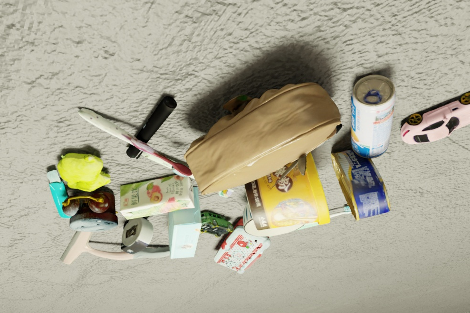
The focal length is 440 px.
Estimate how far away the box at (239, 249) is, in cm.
97.9
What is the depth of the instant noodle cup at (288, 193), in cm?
70.5
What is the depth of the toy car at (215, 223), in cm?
89.1
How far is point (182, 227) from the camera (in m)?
0.80
